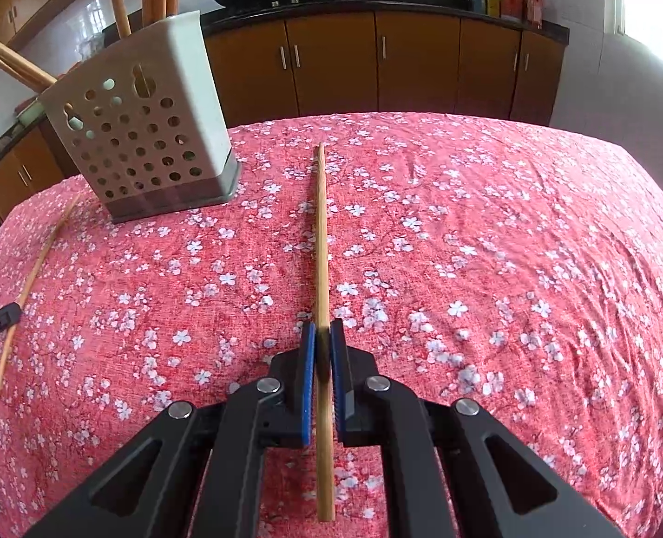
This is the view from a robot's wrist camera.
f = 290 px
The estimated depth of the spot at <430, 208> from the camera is 186 mm.
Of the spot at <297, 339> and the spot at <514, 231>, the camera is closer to the spot at <297, 339>.
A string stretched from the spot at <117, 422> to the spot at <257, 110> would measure 1343 mm.
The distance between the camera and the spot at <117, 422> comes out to 104 mm.
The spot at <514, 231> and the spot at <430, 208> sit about 64 mm from each other.
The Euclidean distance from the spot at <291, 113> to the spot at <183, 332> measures 1299 mm.
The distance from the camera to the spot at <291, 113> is 1186 mm.
